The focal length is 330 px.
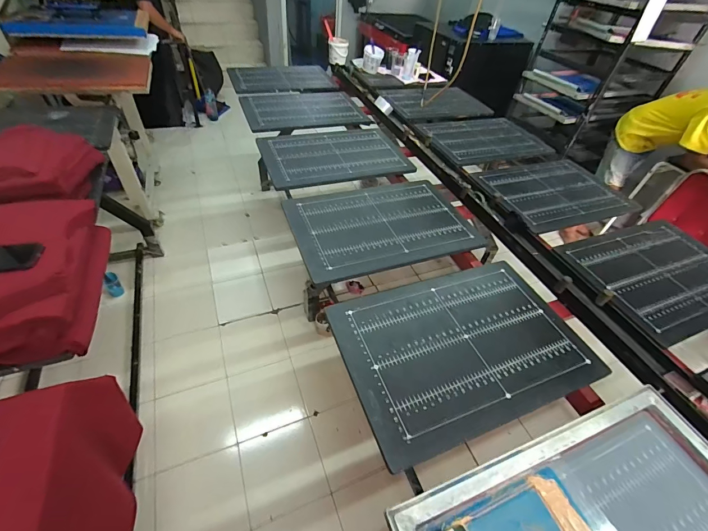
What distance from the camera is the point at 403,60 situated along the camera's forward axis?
2471mm

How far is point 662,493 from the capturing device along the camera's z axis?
630 mm

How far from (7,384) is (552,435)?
223.6 cm

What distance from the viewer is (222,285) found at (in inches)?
81.33

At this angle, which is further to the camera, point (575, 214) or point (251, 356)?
point (251, 356)

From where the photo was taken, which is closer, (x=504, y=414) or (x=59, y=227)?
(x=504, y=414)

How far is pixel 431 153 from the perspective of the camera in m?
1.551

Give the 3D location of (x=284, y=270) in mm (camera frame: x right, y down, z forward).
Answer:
(-454, 29, 2176)

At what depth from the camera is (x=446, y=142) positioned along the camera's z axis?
5.472 feet

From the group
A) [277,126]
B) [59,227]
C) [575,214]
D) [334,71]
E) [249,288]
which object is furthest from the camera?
[334,71]

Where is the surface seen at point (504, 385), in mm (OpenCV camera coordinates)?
(347, 276, 762)

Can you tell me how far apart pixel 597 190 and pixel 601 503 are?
1.295 metres

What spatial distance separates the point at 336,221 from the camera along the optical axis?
1129 mm

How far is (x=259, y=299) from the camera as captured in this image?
2.006m

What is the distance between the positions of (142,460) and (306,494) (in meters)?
0.691

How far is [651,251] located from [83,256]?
1.784 metres

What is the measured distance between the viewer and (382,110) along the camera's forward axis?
178.9cm

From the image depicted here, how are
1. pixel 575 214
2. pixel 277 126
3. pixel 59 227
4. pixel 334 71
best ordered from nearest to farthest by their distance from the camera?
pixel 59 227 < pixel 575 214 < pixel 277 126 < pixel 334 71

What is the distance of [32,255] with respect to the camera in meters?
0.741

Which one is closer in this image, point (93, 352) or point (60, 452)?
point (60, 452)

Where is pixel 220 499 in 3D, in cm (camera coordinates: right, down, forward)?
(-52.4, 92.1, 130.2)

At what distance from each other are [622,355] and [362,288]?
1.390m

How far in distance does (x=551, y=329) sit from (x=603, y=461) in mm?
317
